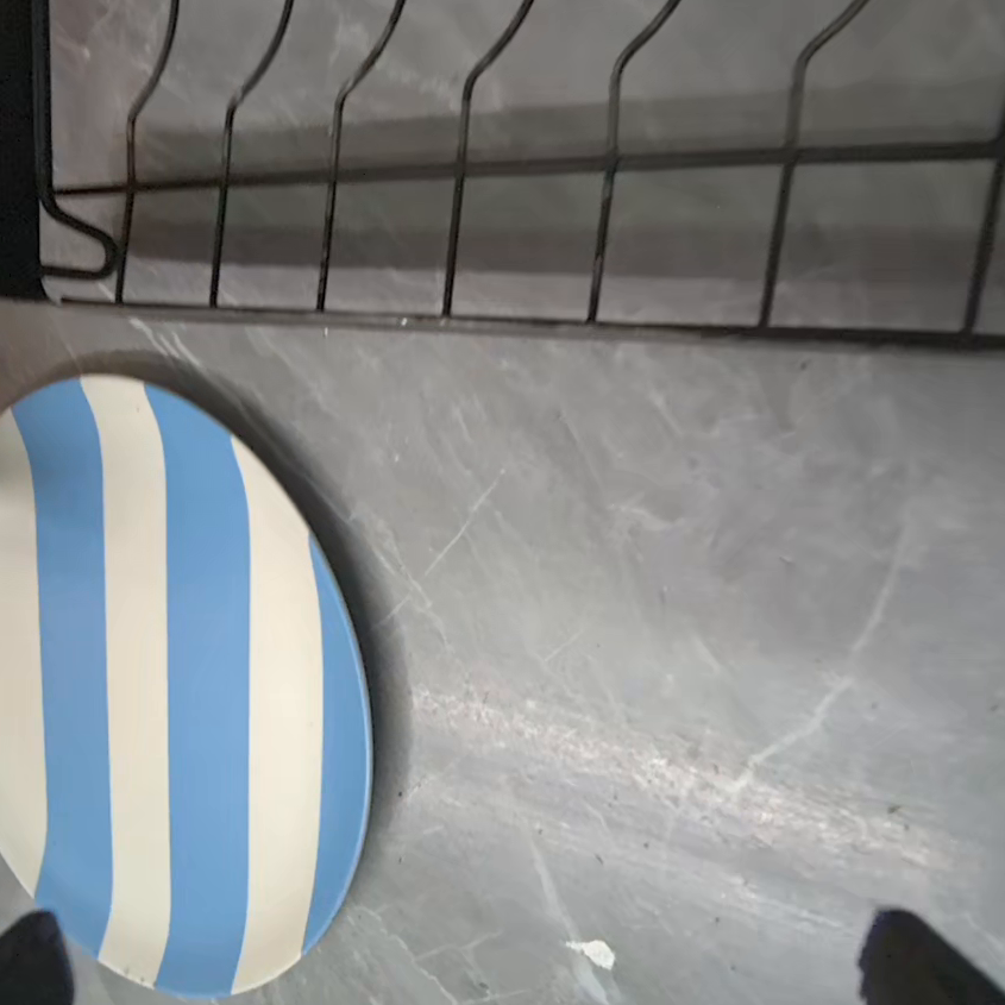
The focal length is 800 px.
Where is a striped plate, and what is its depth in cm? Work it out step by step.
Location: (146, 639)
Edges: (35, 391), (270, 978)
Apparent size = √((270 − 35)² + (978 − 391)²) = 632 px
Real size ≈ 20.9 cm
Distance from the camera = focal length × real size / apparent size = 800 × 20.9 / 632 = 26.5 cm
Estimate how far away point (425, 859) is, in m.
0.25
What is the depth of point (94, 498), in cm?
28.8
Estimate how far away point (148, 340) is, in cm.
26.8
